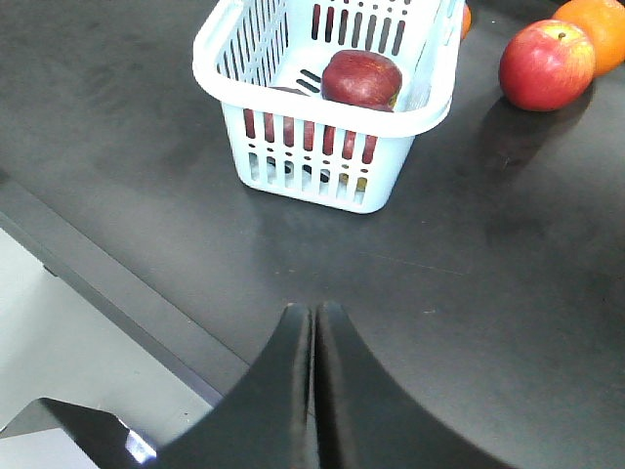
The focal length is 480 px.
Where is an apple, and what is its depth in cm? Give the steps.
Location: (548, 61)
Opposite edges: (546, 20), (546, 110)
Size in the image = 110 - 20 = 90 px
Actual size ≈ 9.7 cm
Distance from the camera = focal length · actual size / size in the image = 480 · 9.7 / 90 = 51.7 cm
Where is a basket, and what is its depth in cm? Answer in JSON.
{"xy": [255, 46], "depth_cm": 47.1}
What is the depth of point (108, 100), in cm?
54.6
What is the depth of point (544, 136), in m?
0.550
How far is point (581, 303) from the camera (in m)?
0.430
